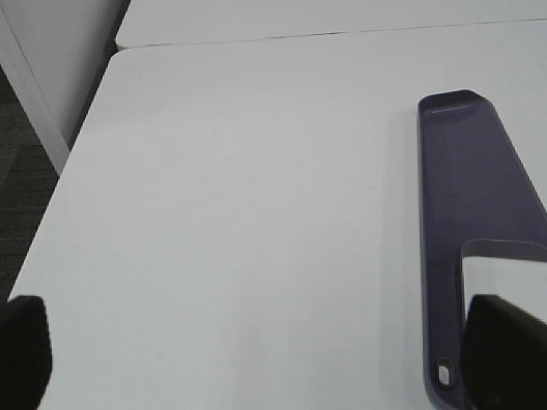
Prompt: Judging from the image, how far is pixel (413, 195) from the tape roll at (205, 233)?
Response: Not found

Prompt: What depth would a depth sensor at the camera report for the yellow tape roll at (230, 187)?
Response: Not in frame

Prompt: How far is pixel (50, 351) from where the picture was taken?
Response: 120 millimetres

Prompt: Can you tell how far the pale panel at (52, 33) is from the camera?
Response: 581 millimetres

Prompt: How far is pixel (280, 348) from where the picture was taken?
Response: 406 millimetres

